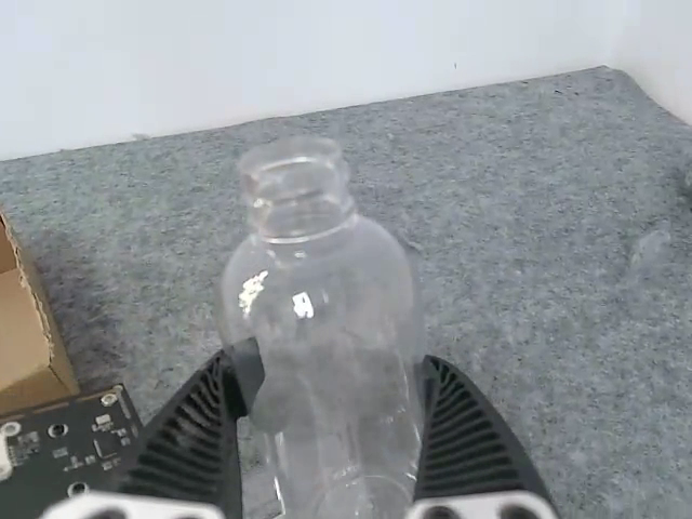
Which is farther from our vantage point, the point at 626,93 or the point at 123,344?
the point at 626,93

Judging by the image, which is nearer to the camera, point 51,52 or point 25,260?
point 25,260

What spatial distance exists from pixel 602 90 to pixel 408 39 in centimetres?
23.3

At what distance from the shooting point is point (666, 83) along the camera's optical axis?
0.533 meters

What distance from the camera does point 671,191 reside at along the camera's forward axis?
422 mm

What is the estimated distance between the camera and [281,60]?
1.559 ft

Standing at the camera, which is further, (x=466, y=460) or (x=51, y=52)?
(x=51, y=52)

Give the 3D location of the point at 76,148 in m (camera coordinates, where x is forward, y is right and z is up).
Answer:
(0.469, -0.268, 0.107)

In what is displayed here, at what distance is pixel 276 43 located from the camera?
46.3 cm

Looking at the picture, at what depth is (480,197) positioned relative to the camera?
41.6cm

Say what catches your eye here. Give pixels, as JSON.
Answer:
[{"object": "board", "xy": [65, 444]}]

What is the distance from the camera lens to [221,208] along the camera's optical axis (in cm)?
40.5

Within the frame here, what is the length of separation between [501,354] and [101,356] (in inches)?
9.73

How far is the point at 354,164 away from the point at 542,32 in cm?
28.3

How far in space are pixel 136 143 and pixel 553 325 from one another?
406 mm

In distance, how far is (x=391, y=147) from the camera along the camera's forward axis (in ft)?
1.543

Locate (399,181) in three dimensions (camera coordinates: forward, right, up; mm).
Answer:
(432, 39, 71)

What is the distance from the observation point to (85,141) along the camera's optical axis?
468 mm
